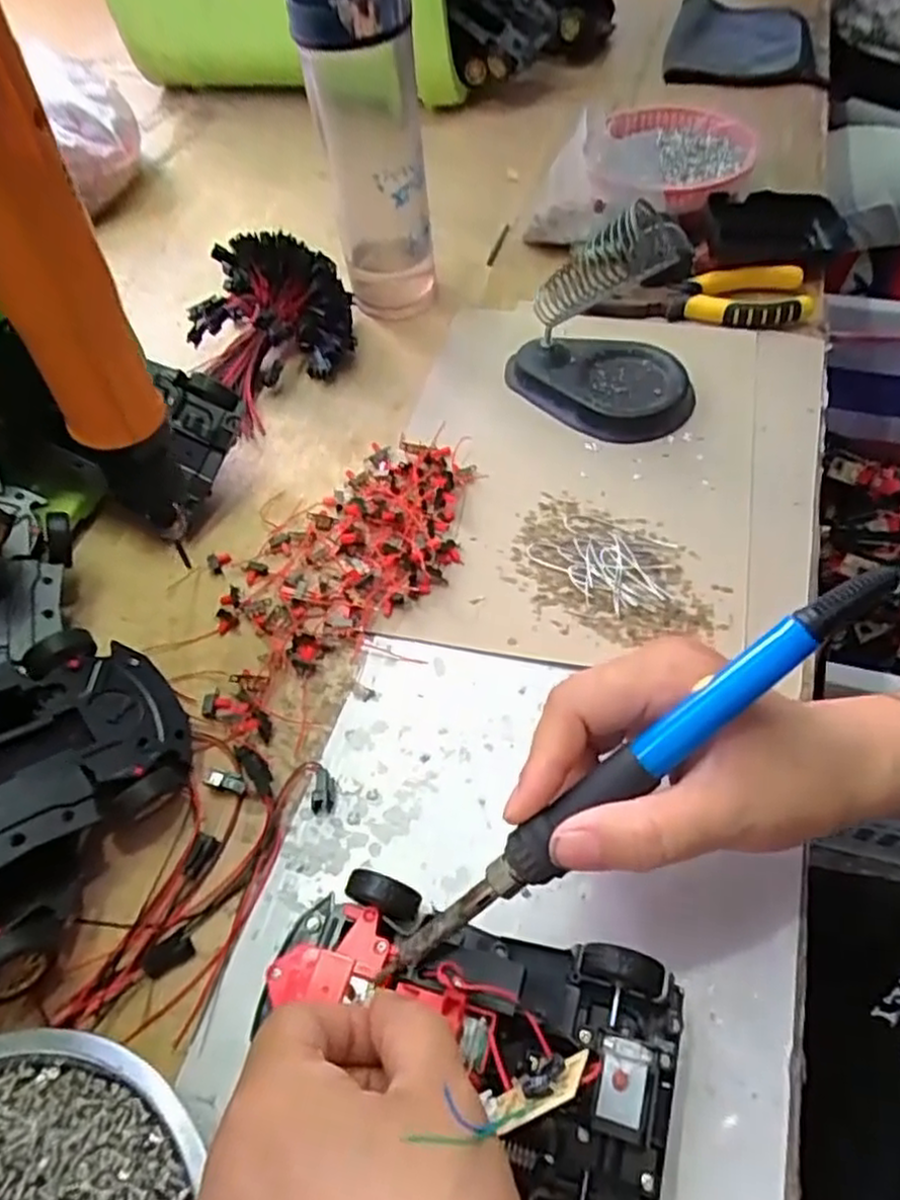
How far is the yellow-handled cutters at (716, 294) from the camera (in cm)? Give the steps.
Endpoints: (589, 311), (816, 299)
Physical size: about 15.6 cm
Size in the image = sqrt((816 - 589)^2 + (311 - 299)^2) = 227 px
Focal length: about 730 px
Distance = focal length * physical size / size in the image = 730 * 15.6 / 227 = 50.2 cm
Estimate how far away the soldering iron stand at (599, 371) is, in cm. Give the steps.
Endpoints: (637, 200), (637, 443)
Physical size: about 14.1 cm
Size in the image = 443 - 200 = 243 px
Distance = focal length * physical size / size in the image = 730 * 14.1 / 243 = 42.4 cm
